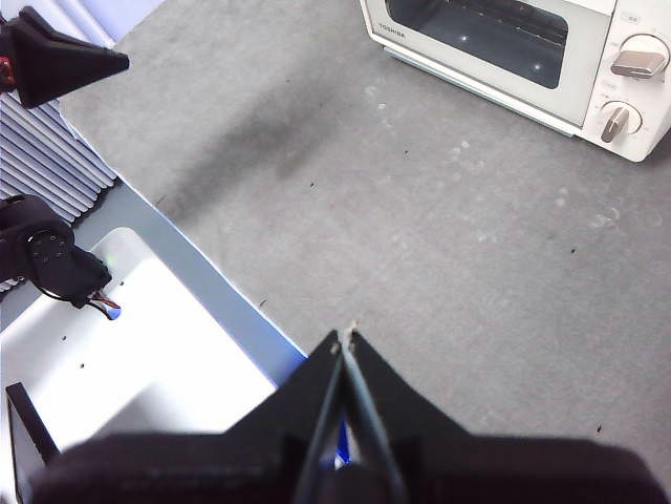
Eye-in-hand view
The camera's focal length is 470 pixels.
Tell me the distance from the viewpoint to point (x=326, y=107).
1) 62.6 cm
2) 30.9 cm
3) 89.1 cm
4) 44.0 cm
1
